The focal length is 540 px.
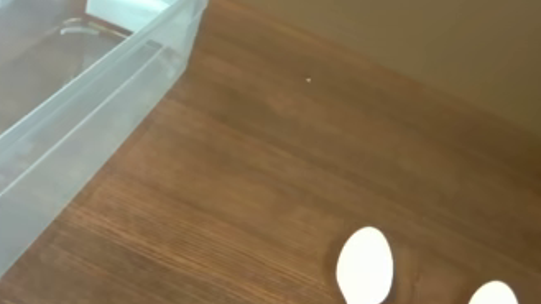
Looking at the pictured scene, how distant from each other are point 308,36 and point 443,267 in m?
0.330

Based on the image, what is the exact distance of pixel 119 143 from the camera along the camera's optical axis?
367mm

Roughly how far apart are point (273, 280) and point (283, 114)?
18.3 centimetres

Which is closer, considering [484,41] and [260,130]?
[260,130]

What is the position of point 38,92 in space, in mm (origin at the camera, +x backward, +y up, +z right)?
(-392, 42, -164)

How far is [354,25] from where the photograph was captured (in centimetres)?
60.4

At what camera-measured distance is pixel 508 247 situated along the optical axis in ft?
1.370

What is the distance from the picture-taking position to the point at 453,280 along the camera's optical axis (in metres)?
0.368

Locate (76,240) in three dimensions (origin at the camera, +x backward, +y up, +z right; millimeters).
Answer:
(-302, -49, -106)

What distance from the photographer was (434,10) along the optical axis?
568mm

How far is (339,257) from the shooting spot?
33.7 cm

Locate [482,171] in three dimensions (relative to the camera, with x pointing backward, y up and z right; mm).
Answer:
(-499, -19, 205)

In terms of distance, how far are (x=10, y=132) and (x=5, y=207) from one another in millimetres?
48

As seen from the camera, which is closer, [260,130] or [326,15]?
[260,130]

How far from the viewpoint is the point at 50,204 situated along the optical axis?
0.954 ft

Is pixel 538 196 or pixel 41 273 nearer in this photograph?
pixel 41 273

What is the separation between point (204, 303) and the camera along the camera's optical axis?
29.5 centimetres

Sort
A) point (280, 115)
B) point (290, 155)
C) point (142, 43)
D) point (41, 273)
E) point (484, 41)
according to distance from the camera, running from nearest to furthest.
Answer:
1. point (41, 273)
2. point (142, 43)
3. point (290, 155)
4. point (280, 115)
5. point (484, 41)

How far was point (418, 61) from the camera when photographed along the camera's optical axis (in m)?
0.605

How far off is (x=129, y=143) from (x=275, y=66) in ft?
0.661

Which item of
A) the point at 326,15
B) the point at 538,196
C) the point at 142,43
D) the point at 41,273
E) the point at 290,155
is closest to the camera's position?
the point at 41,273

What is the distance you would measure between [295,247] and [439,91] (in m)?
0.347

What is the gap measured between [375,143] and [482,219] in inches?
4.45
